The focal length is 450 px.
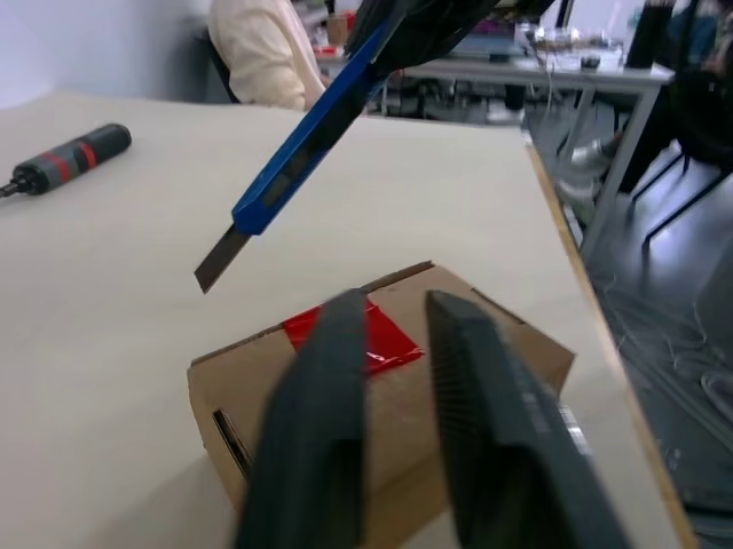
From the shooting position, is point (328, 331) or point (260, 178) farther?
point (260, 178)

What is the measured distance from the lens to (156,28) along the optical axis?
2.956ft

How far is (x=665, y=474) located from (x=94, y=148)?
1.853 feet

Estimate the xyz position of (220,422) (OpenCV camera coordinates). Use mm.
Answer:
(-52, 54, 160)

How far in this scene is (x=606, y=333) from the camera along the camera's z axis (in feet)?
0.984

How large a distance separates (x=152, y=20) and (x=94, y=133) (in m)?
0.548

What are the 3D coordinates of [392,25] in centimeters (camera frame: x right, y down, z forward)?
(0.9, -8.1, 14.5)

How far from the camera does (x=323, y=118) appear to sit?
5.28 inches

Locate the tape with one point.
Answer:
(391,336)

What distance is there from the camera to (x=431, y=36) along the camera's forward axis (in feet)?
0.467

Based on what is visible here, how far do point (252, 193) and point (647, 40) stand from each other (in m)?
1.275

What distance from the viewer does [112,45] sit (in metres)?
0.821

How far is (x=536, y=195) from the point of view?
483 mm

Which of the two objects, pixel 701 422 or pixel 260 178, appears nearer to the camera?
pixel 260 178

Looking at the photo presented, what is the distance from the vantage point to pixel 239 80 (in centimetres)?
94.3

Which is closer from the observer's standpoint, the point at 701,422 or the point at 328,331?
the point at 328,331

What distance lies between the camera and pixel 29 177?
0.427m
